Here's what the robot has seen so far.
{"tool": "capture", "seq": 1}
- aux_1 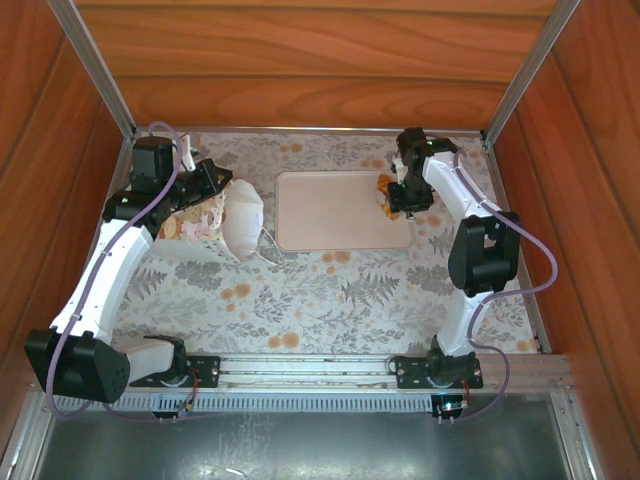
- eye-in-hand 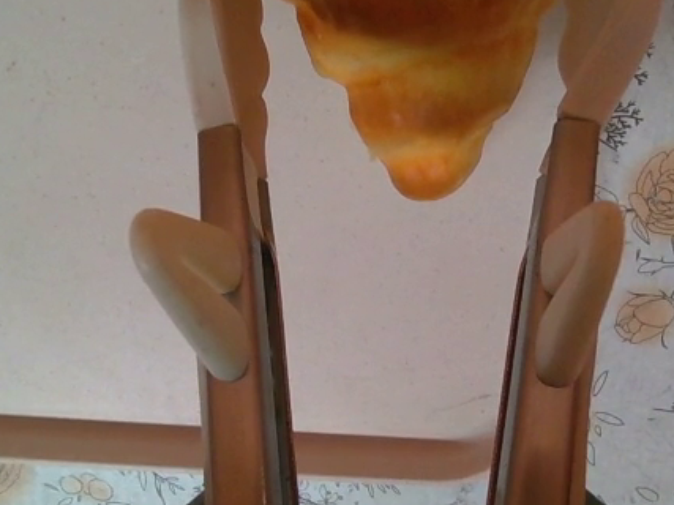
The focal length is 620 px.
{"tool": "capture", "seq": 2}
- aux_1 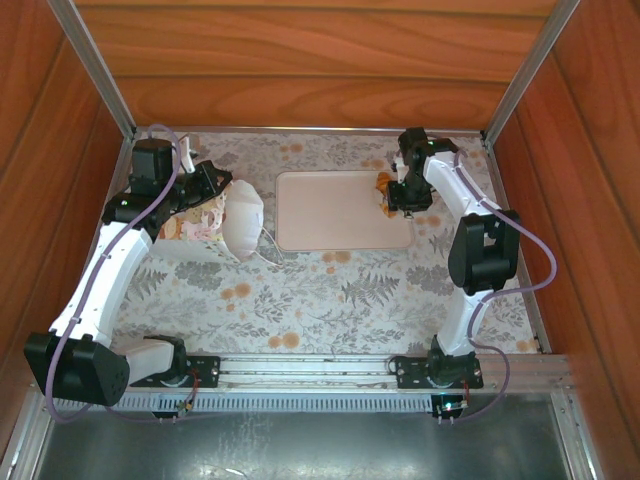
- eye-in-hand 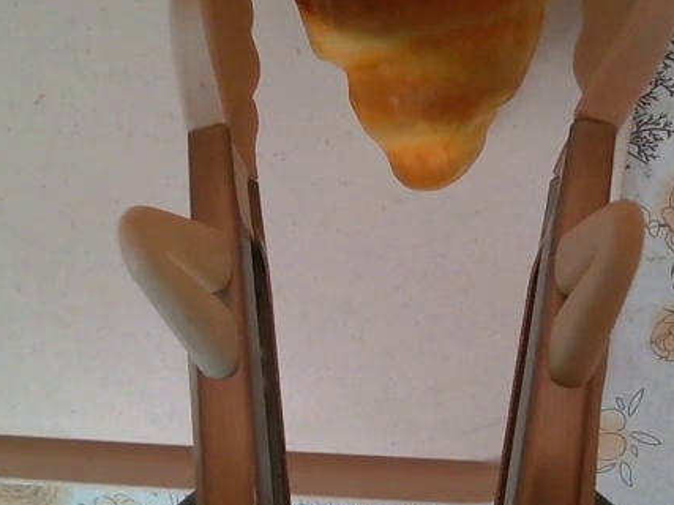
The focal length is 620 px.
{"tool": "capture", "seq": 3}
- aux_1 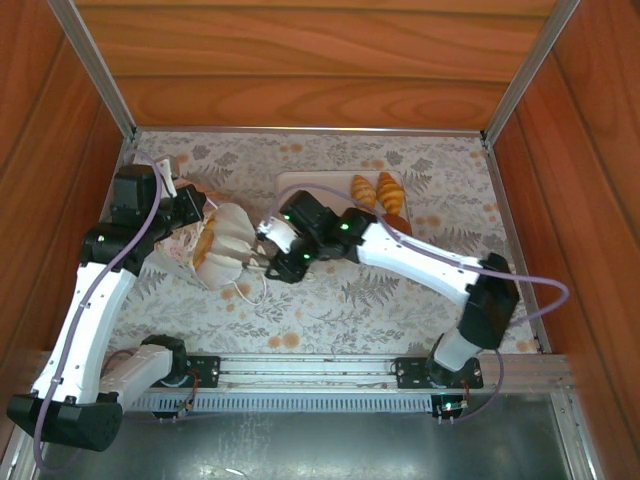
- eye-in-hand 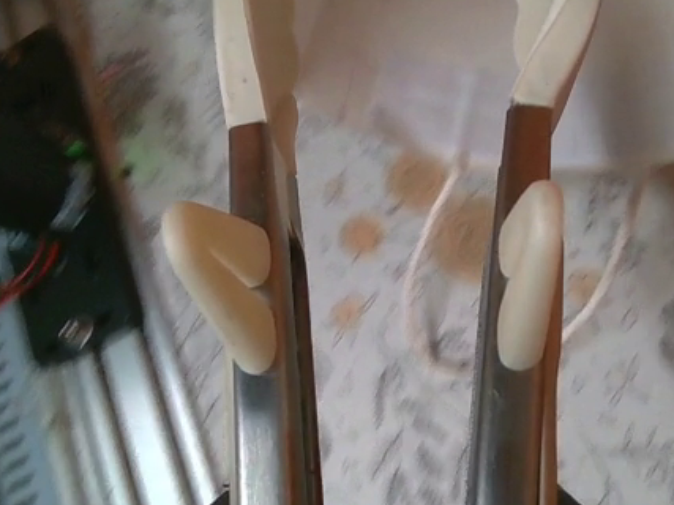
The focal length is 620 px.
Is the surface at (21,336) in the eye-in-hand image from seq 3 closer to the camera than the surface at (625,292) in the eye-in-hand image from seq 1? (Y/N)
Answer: N.
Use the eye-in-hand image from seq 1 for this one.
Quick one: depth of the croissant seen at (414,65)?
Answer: 0.139 meters.
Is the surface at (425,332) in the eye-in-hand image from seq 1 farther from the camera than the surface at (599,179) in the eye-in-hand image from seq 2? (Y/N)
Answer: Y.
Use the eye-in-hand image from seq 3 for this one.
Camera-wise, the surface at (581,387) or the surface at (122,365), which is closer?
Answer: The surface at (581,387).
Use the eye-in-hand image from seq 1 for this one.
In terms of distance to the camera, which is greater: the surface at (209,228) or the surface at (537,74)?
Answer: The surface at (537,74).
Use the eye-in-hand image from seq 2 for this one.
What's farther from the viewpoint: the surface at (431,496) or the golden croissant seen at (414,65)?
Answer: The surface at (431,496).
